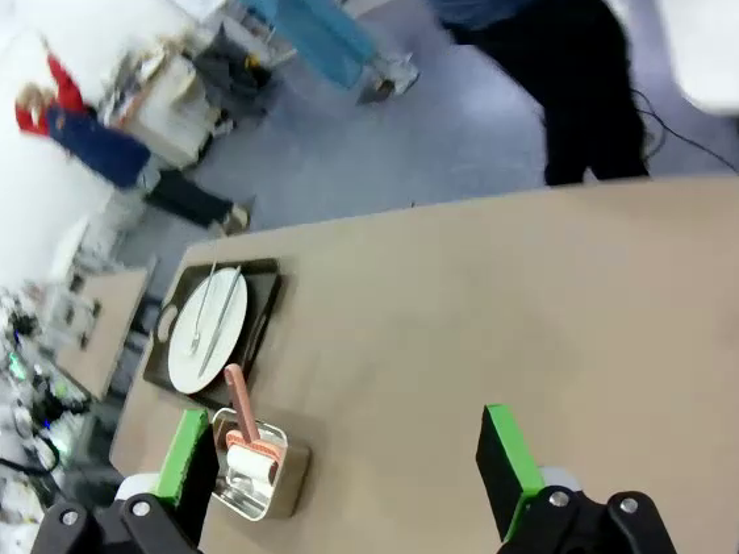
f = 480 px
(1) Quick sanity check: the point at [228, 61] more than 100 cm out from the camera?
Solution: Yes.
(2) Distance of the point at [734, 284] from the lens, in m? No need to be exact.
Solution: 0.36 m.
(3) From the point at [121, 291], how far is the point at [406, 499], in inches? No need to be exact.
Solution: 78 in.
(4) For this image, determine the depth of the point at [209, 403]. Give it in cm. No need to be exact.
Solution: 79 cm.
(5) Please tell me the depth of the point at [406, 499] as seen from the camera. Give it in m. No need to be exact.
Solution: 0.49 m.
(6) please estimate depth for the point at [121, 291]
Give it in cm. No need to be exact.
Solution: 205 cm.
